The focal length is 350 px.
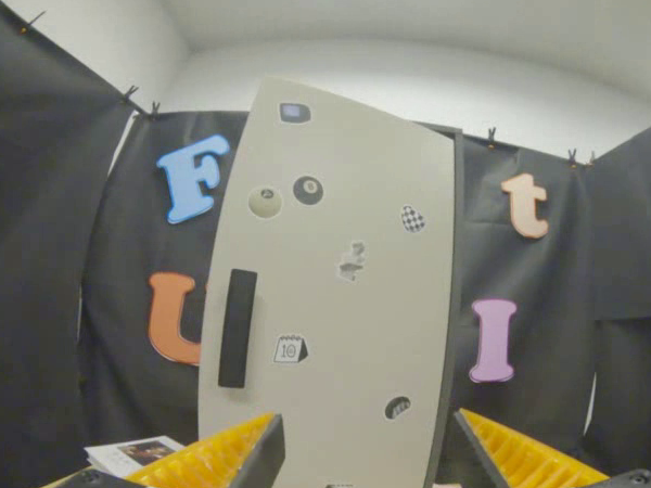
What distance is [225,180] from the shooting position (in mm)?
1135

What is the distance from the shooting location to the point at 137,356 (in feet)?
3.091

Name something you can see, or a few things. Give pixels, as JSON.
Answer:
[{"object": "shoe cabinet", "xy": [335, 320]}, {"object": "dark vertical handle", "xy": [238, 326]}, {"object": "cabinet door", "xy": [352, 396]}]

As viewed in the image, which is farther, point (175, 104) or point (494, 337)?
point (175, 104)

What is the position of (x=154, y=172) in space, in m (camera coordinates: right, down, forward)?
(-0.650, -0.322, 1.189)

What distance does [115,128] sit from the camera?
1.112 m

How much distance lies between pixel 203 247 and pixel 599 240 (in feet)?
4.363

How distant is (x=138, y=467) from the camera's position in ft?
1.672

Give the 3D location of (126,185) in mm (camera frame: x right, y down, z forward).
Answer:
(-743, -266, 1132)

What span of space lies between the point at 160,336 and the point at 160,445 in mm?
391

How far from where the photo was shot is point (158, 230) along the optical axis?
3.605ft

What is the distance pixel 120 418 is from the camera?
0.876 metres

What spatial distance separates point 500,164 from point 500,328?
26.67 inches

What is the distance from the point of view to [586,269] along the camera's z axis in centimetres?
95.3

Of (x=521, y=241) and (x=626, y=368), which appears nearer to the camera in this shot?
(x=626, y=368)

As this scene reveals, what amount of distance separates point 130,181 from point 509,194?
1364 mm

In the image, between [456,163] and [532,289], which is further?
[532,289]

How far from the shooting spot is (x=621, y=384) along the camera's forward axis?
2.228 feet
